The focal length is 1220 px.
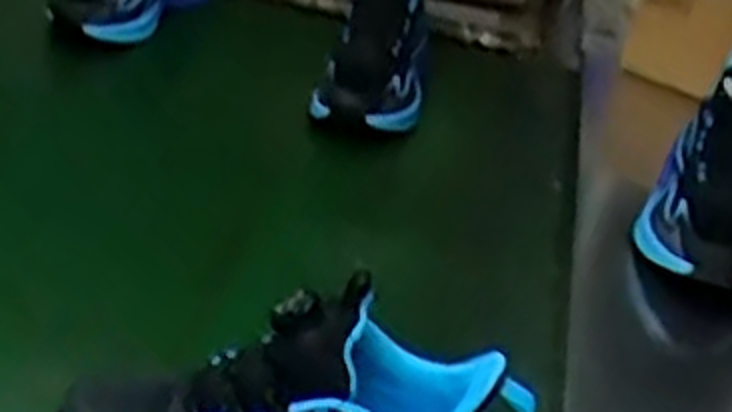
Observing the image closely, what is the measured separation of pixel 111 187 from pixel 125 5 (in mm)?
308

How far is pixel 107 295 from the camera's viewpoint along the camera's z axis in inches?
64.52

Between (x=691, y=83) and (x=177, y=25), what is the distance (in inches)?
22.40

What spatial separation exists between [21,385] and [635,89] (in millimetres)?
891

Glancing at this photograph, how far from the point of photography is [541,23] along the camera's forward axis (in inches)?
65.19

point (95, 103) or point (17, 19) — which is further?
point (17, 19)

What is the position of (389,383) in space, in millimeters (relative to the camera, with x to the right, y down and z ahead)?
(13, 102, 695)

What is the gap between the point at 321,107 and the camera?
1169 millimetres

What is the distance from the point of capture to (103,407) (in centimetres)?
67.4

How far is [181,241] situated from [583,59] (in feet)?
1.825

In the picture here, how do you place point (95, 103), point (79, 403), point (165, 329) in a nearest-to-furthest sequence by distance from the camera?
point (79, 403) → point (95, 103) → point (165, 329)

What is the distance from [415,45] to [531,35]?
1.401 ft

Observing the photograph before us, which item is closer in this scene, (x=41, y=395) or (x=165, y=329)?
(x=41, y=395)

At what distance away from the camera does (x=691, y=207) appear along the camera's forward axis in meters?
0.972

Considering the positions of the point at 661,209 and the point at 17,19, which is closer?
the point at 661,209

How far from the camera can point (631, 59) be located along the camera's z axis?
137.7cm

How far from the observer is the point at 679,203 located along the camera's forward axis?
0.975 m

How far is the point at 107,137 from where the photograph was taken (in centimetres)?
146.4

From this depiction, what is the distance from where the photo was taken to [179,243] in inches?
58.76

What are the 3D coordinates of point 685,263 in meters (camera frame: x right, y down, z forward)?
(0.242, 0.043, 0.928)

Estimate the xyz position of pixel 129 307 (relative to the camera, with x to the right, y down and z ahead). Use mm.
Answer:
(-320, 136, 1631)

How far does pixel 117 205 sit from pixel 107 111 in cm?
14.4

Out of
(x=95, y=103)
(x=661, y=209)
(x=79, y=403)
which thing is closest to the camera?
(x=79, y=403)
